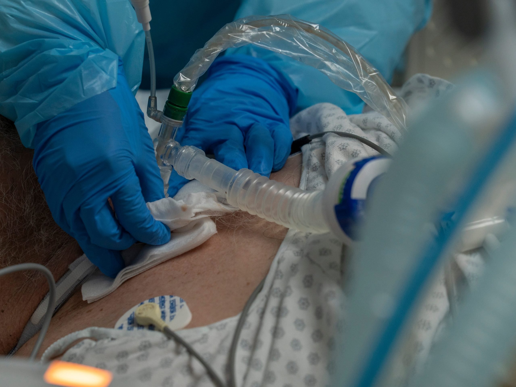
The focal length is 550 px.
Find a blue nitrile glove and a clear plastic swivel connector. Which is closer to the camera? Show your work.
Blue nitrile glove: pixel (101, 174), depth: about 40.1 cm
Clear plastic swivel connector: pixel (163, 144), depth: about 45.7 cm
Compare the depths: 40.1 < 45.7
Closer to the camera: blue nitrile glove
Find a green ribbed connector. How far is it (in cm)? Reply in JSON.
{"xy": [177, 104], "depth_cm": 44.2}
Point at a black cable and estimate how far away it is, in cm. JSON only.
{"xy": [340, 133], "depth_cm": 47.5}
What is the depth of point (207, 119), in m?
0.532
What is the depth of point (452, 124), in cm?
21.4
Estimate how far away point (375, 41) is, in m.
0.666
